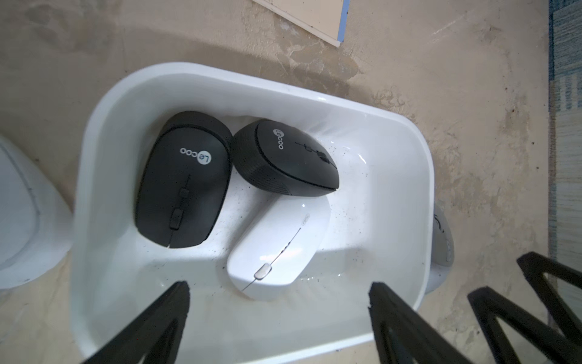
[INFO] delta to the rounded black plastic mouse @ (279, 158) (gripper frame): 2 millimetres left, 33 millimetres up and 75 millimetres forward
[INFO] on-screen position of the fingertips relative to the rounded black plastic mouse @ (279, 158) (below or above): below
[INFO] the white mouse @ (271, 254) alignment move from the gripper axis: 8 millimetres left and 36 millimetres down
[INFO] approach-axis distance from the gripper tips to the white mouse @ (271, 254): 55 millimetres
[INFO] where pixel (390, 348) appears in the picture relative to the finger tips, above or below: below
